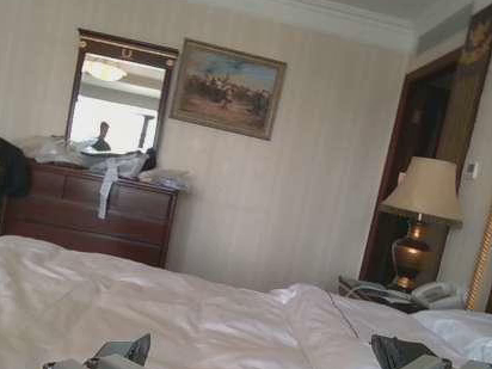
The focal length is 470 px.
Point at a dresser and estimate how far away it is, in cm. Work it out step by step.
Location: (57, 214)
Edges: (20, 198), (171, 228)
Size in the image = √((171 − 20)² + (228 − 198)²) = 154 px
True size ≈ 105.0 cm
Distance = focal length × true size / size in the image = 470 × 105.0 / 154 = 320.5 cm
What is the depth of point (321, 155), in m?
3.801
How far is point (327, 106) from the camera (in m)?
3.755
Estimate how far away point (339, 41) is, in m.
3.698
